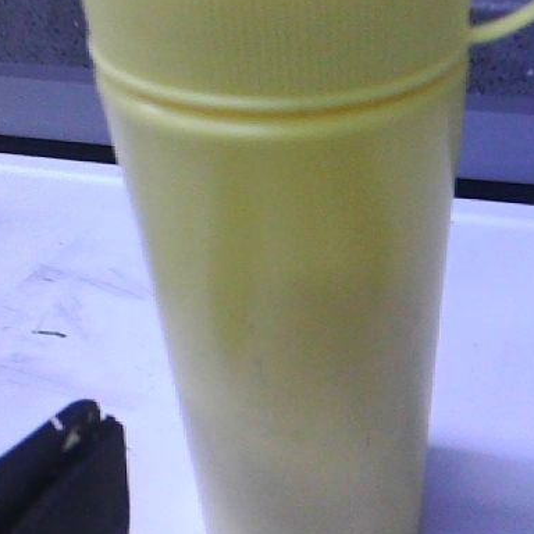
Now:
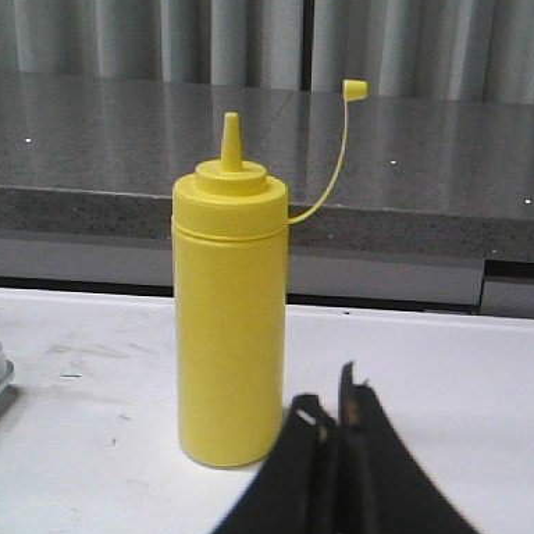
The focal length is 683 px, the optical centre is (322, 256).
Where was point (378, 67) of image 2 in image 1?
out of view
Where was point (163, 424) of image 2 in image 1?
[188, 468]
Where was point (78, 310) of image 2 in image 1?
[97, 198]
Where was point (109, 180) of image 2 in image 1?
out of view
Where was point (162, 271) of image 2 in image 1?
hidden
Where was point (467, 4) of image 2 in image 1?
out of view
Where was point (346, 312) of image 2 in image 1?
out of view
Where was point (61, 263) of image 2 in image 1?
[78, 116]
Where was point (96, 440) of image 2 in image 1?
hidden
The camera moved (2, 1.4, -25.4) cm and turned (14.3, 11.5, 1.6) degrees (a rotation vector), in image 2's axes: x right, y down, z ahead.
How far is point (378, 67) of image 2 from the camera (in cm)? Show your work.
In image 1: out of view, so can't triangulate
Depth ≈ 114.3 cm
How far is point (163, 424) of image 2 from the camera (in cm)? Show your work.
In image 1: (188, 468)
Lens distortion: small
Without the rotation = (188, 468) rotated by (-14.3, -11.5, -1.6) degrees = (19, 706)
Parallax in y = 706 − 424 = 282 px
Pixels from centre = 706 − 256 = 450 px
Depth = (focal length × move down − pixels from centre × move ahead) / parallax = (683 × 1.4 − 450 × (-25.4)) / 282 = (956.2 − (-11430)) / 282 = 12386.2 / 282 = 43.9 cm
